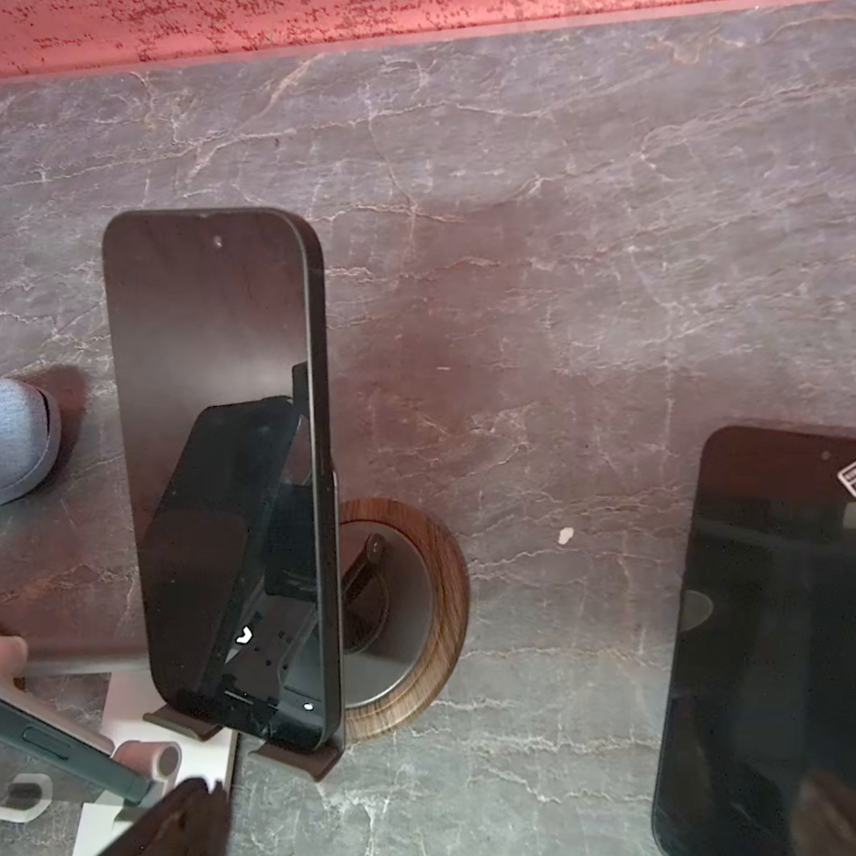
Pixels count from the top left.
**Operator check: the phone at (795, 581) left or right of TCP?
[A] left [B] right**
[B] right

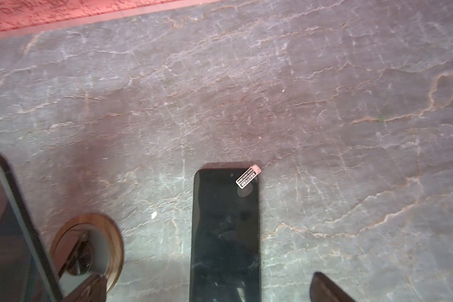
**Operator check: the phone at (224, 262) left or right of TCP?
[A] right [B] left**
[A] right

